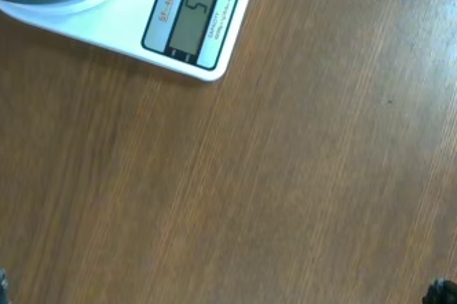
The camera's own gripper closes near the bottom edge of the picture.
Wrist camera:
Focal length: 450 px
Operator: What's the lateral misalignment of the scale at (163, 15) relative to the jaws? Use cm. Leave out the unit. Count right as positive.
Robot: -4.2
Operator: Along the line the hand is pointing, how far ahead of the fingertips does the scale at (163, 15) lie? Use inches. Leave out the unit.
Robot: 10.1
